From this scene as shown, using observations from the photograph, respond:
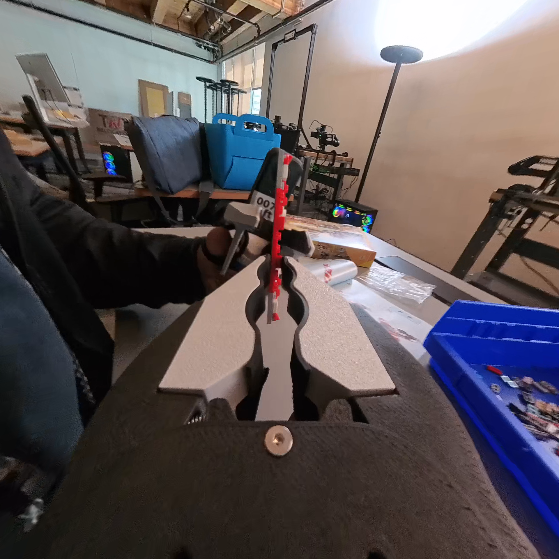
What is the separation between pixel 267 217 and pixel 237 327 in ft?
0.761

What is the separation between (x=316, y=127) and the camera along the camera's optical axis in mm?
3851

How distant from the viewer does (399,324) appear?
406 mm

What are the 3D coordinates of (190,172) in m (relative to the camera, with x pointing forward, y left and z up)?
(1.052, 0.398, 0.479)

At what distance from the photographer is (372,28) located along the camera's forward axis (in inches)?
110.44

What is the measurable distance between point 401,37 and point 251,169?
9.607ft

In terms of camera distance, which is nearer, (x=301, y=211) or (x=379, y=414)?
(x=379, y=414)

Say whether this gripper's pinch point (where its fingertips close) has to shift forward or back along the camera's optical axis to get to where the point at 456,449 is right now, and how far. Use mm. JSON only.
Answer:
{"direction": "back", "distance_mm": 99}

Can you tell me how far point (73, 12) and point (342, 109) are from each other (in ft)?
17.884

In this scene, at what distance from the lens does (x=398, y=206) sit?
2.886 metres

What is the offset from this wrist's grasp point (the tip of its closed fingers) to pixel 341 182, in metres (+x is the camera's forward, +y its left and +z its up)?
(2.871, -0.807, 1.237)

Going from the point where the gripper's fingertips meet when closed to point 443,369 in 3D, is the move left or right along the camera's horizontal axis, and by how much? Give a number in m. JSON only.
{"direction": "right", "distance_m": 0.204}

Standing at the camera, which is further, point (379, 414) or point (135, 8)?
point (135, 8)

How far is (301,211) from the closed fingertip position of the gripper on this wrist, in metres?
3.201

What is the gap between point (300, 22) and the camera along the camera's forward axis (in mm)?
3831

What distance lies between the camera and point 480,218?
220.7cm

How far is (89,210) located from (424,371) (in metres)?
1.570

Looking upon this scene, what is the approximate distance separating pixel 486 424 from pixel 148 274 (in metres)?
0.400

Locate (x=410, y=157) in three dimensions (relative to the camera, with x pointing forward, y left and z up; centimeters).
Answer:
(267.5, -148.9, 139.0)

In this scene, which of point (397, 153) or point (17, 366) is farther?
point (397, 153)

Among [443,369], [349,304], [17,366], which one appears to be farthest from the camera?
[443,369]

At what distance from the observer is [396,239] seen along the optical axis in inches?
116.67

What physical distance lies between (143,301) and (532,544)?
439mm

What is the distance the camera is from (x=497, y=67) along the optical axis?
1951 millimetres

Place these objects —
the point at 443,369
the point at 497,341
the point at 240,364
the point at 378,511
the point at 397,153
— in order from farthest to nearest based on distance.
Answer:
the point at 397,153
the point at 497,341
the point at 443,369
the point at 240,364
the point at 378,511

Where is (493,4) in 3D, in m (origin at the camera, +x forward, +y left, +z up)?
(1.916, -1.745, 2.247)

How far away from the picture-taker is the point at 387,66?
271.7 centimetres
